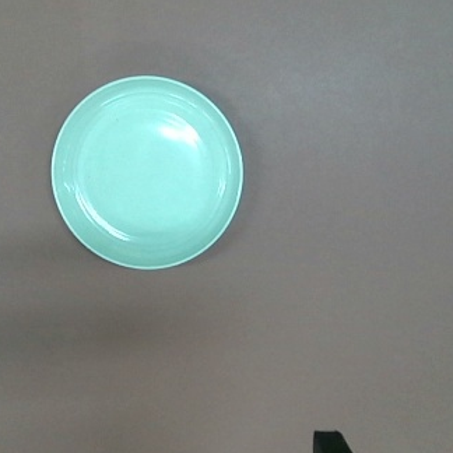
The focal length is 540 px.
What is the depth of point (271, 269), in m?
0.60
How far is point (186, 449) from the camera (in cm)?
63.7
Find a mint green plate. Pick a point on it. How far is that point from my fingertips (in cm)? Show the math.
Where the fingertips would meet: at (153, 442), depth ≈ 16.4 cm
Mint green plate: at (147, 158), depth ≈ 57.7 cm
Forward = object depth - fingertip depth = 57.7 - 16.4 = 41.3 cm
Right of the fingertips ≈ -3.4 cm
Down from the fingertips ≈ -15.2 cm
Distance = sqrt(forward^2 + right^2 + down^2) = sqrt(41.3^2 + (-3.4)^2 + (-15.2)^2) = 44.1 cm
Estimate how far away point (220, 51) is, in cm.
56.0
